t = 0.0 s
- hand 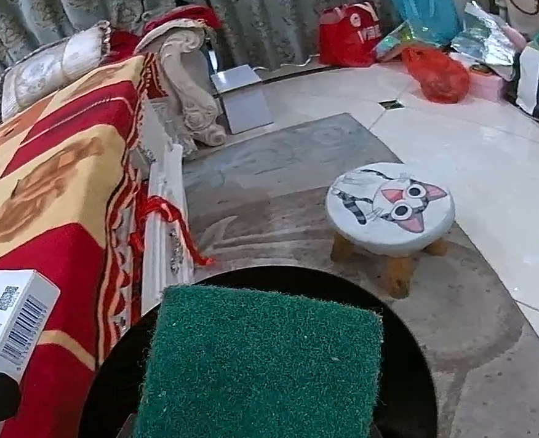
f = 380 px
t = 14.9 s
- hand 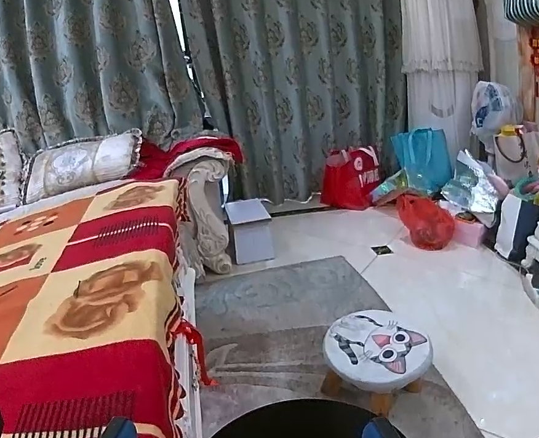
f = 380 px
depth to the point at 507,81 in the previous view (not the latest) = 1.38 m.
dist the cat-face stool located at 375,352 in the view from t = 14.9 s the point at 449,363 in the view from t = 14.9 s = 0.35 m.
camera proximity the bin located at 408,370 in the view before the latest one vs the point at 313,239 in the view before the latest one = The bin located at 408,370 in the view before the latest one.
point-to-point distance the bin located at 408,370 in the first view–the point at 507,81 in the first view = 1.72 m.
